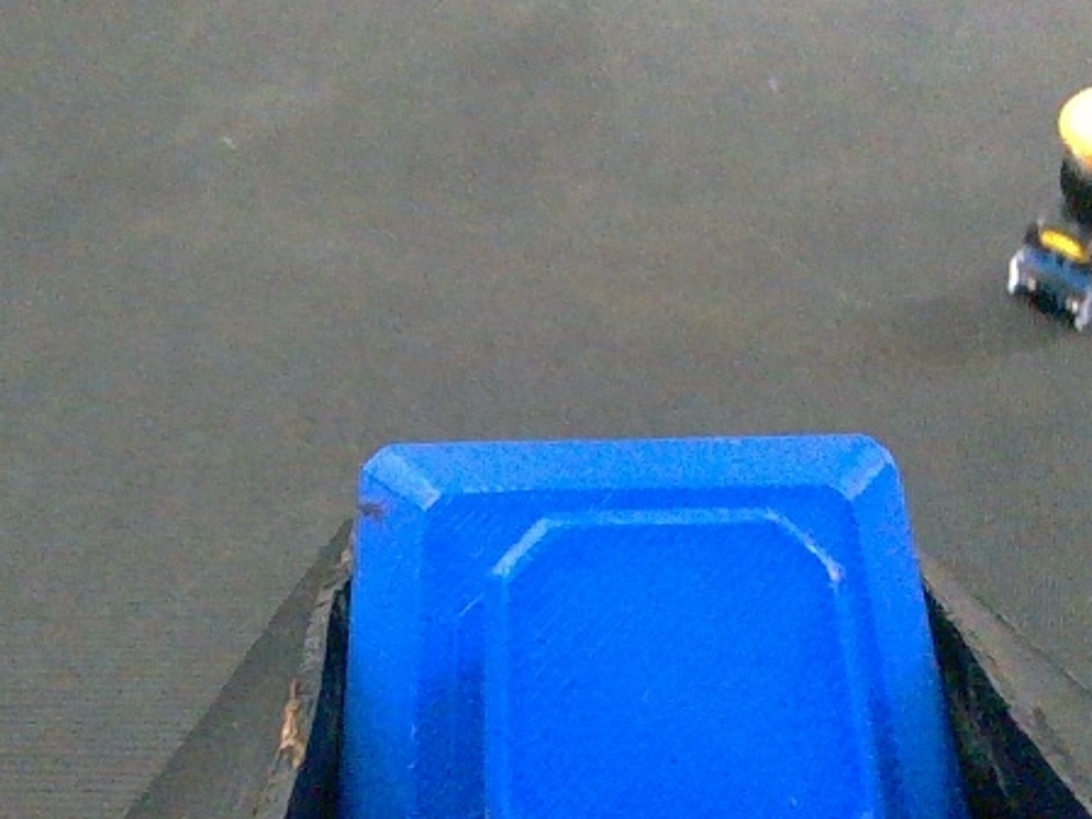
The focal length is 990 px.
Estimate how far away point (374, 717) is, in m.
0.07
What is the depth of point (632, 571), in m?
0.07
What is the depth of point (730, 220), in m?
0.43
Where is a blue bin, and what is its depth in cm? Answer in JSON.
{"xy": [644, 673], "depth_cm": 7.2}
